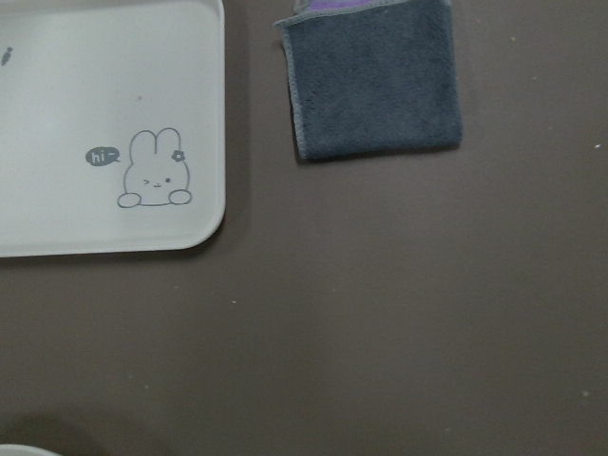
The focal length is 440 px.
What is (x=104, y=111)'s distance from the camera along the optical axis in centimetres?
35.9

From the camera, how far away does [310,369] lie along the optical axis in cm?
31.6

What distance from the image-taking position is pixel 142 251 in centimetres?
34.1

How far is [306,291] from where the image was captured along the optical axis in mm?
325

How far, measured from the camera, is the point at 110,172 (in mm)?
350

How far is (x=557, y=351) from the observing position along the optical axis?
0.987ft

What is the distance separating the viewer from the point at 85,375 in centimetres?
33.1

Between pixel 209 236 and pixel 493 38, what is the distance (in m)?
0.27

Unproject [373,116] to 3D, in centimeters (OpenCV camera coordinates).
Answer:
(5.1, -8.3, 32.9)

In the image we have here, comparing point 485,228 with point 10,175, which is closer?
point 485,228

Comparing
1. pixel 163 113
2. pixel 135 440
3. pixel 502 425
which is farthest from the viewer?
pixel 163 113

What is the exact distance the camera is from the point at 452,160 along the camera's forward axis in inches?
12.91

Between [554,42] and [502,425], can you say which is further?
[554,42]

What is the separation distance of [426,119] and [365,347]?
173 mm

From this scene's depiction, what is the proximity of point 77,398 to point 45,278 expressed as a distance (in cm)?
9.6

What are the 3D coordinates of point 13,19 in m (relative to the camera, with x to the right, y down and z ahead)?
(-0.253, -0.180, 0.379)

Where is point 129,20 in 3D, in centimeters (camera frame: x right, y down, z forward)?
(-14.8, -17.4, 37.0)

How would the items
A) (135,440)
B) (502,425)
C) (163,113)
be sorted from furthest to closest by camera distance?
(163,113), (135,440), (502,425)

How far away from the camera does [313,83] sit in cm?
33.7

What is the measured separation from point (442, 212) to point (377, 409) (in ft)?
0.49

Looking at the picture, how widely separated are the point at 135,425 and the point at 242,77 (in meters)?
0.28

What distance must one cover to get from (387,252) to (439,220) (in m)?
0.04
